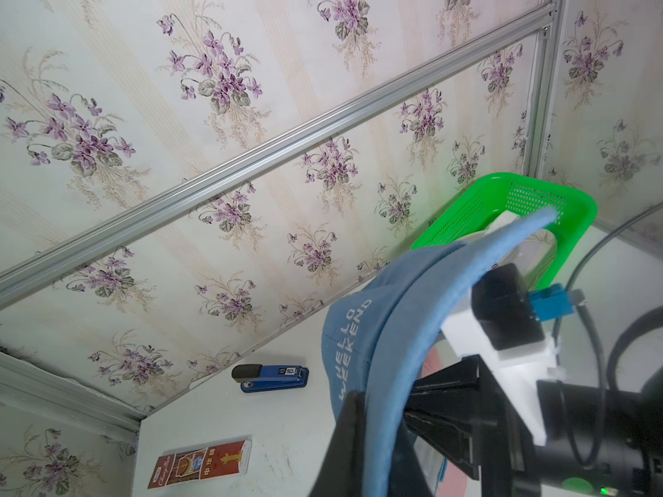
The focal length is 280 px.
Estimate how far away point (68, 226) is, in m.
0.436
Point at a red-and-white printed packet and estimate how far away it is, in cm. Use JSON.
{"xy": [221, 459], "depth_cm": 51.7}
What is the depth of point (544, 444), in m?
0.160
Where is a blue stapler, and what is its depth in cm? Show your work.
Pixel: (257, 378)
Endpoints: (233, 378), (307, 378)
Apparent span = 307 - 233 = 74 px
Physical span ≈ 15.1 cm
Distance = focal length × physical span / apparent span = 280 × 15.1 / 74 = 57.1 cm
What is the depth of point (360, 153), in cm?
60.0
